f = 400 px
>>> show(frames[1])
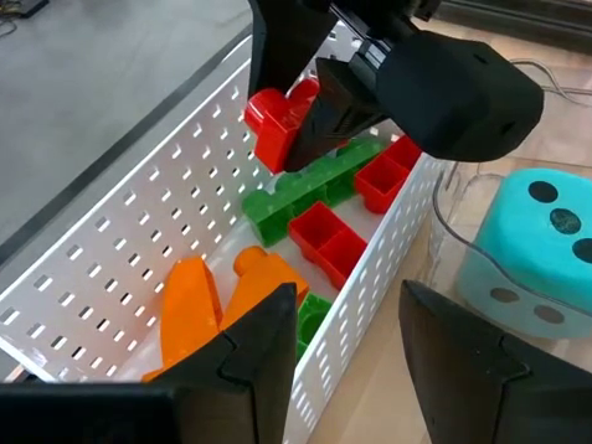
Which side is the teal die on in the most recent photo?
right
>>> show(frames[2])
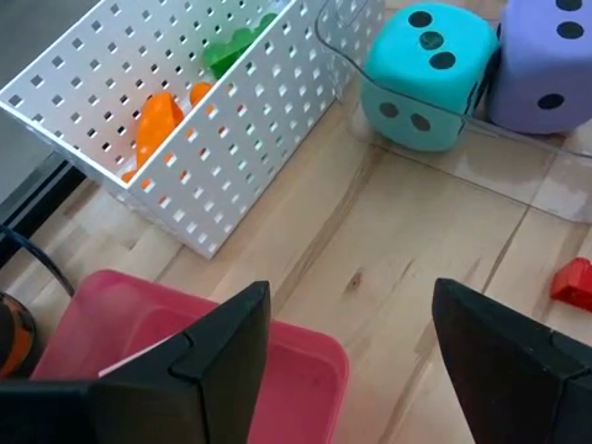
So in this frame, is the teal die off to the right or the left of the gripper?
right
